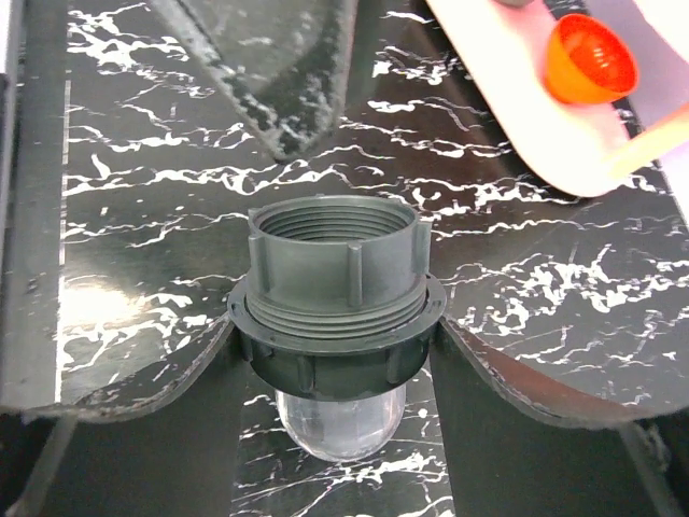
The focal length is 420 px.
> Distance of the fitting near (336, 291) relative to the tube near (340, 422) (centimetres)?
Roughly 4.6 cm.
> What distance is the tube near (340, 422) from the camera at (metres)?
It's roughly 0.128 m from the lens.
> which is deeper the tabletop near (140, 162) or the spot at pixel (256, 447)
Looks like the tabletop near (140, 162).
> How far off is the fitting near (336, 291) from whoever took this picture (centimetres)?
Somewhere near 10.7 cm.
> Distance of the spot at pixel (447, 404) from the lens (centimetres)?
Estimated at 12.1 cm.
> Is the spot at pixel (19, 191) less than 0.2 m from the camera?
No
